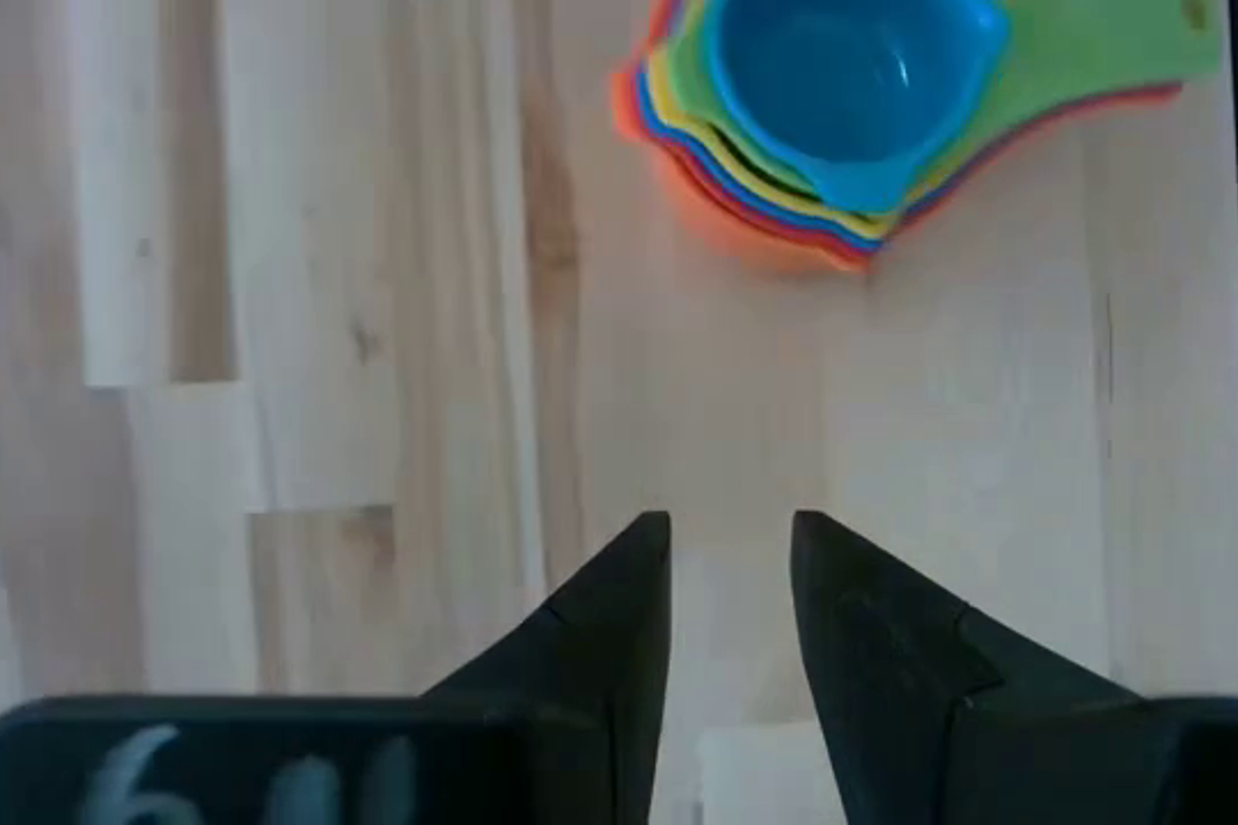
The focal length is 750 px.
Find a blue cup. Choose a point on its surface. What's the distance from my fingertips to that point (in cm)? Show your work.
Where the fingertips would meet: at (741, 549), depth ≈ 11.0 cm
Blue cup: at (847, 76), depth ≈ 17.8 cm
Ahead = object depth − fingertip depth = 17.8 − 11.0 = 6.8 cm
Right of the fingertips ≈ 3.2 cm
Down from the fingertips ≈ -10.1 cm
Total distance = √(ahead² + right² + down²) = √(6.8² + 3.2² + (-10.1)²) = 12.6 cm
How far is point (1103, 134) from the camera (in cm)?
23.4
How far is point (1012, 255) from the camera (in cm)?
23.2
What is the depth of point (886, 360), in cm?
23.0
